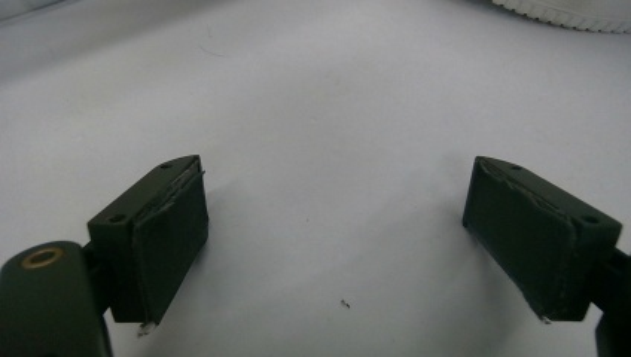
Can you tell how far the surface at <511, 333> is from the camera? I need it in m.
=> 0.091 m or so.
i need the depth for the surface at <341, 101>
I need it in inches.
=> Roughly 4.9 in.
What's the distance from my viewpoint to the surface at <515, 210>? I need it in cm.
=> Estimated at 7.0 cm.
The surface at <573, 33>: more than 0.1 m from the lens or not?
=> Yes.
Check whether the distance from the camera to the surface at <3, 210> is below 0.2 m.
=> Yes.
